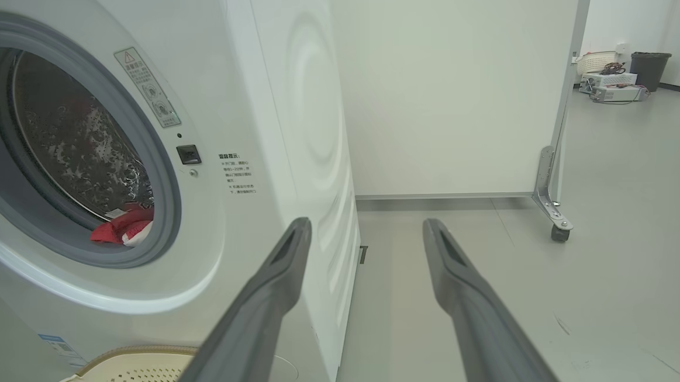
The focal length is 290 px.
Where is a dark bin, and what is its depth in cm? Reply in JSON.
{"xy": [648, 62], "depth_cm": 231.3}
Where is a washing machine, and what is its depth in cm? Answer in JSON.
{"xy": [162, 106], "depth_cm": 29.6}
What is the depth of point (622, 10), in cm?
235.0
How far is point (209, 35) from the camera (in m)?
0.24
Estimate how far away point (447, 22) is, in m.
0.74
